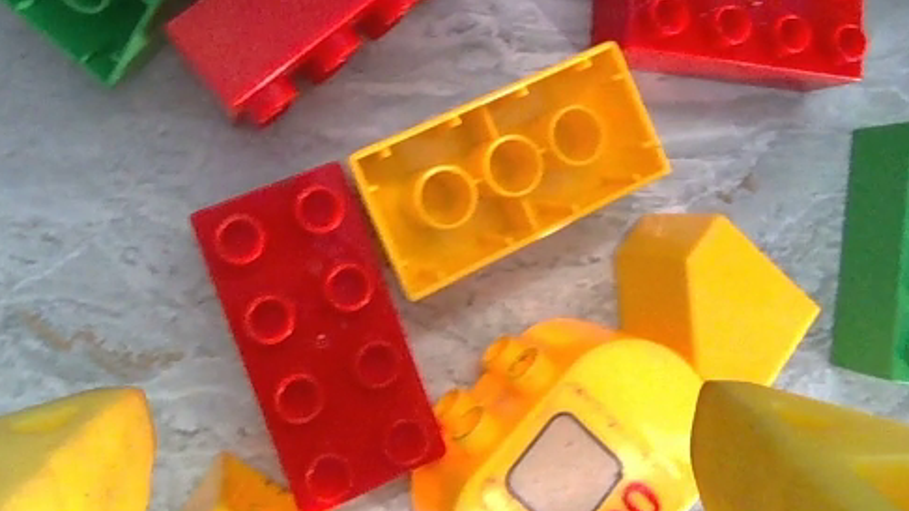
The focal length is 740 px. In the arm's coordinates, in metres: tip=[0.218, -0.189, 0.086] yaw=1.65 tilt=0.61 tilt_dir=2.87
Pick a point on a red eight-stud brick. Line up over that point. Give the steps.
Red eight-stud brick: at (317, 337)
Going straight down, the gripper lands at: (358, 365)
Gap right in the picture ≈ -0.008 m
Gap up in the picture ≈ 0.005 m
Picture right, in the arm's axes = (cos(yaw), sin(yaw)) = (cos(1.65), sin(1.65)) = (-0.079, 0.997)
Picture up, in the arm's axes = (-sin(yaw), cos(yaw)) = (-0.997, -0.079)
Move = gap right × picture right + gap up × picture up = -0.008 × (-0.079, 0.997) + 0.005 × (-0.997, -0.079) = (-0.004, -0.008) m
Target = tip + move = (0.218, -0.189) + (-0.004, -0.008) = (0.214, -0.197) m
Length of the move = √((-0.004)² + (-0.008)²) = 0.009 m
Lined up before the move (within 0.02 m)? 0.009 < 0.02, so yes
